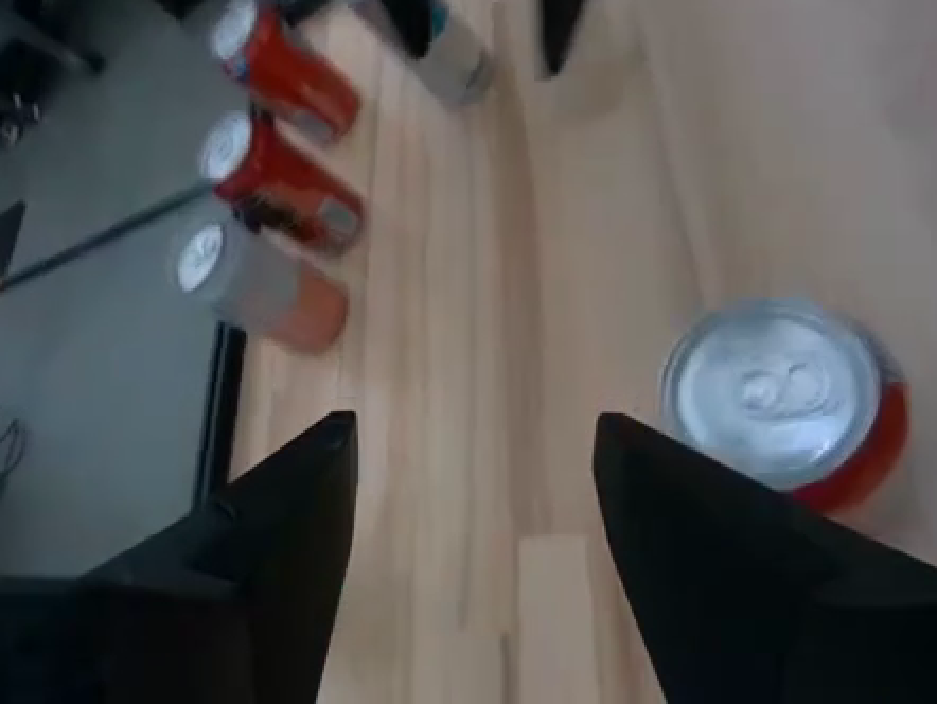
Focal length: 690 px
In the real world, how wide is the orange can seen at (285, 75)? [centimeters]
6 centimeters.
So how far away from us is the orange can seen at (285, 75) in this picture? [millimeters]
548 millimeters.
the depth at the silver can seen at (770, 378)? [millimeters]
186 millimeters.
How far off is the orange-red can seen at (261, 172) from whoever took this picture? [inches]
19 inches.
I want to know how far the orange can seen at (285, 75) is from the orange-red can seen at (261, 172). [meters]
0.12 meters.
